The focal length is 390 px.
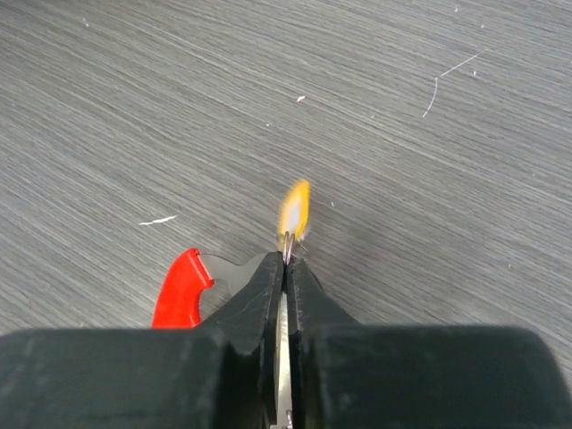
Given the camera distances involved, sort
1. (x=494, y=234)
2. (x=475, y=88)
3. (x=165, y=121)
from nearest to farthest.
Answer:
(x=494, y=234)
(x=475, y=88)
(x=165, y=121)

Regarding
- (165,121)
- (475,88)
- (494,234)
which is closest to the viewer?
(494,234)

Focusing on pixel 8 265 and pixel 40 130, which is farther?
pixel 40 130

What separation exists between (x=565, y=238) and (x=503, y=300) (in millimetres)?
50

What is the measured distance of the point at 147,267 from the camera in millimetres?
245

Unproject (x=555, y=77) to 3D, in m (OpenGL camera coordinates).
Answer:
(0.167, 0.085, -0.236)

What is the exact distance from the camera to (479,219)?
22.1 centimetres

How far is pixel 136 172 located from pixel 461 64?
226 millimetres

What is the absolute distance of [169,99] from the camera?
0.274m

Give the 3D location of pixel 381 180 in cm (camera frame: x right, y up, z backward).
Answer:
(5.8, 2.0, -23.6)

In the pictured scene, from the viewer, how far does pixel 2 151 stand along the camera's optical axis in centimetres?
28.5

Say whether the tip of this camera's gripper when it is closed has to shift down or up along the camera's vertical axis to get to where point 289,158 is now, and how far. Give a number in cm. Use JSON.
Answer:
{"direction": "up", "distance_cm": 5.6}

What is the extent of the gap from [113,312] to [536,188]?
265mm

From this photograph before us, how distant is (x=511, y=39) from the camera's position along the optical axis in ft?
0.809

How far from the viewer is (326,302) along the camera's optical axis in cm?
9.7

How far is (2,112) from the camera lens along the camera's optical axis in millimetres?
295

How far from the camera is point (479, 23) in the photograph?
0.830ft

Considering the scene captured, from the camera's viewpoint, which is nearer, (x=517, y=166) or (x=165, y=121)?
(x=517, y=166)

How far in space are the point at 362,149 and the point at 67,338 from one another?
0.225 metres

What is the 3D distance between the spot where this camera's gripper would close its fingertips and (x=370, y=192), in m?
0.106

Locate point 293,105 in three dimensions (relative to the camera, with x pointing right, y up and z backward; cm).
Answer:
(0.5, 7.3, -25.8)

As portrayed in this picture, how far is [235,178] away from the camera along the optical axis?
9.88 inches

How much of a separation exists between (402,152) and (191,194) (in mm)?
137

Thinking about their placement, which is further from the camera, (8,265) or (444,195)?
(8,265)

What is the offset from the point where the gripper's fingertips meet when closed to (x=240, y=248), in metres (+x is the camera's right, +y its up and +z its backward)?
(-0.027, -0.001, -0.089)

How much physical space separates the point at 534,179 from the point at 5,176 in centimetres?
35.2

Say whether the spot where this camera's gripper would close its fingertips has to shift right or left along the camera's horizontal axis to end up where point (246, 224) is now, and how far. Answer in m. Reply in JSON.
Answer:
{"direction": "left", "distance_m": 0.024}
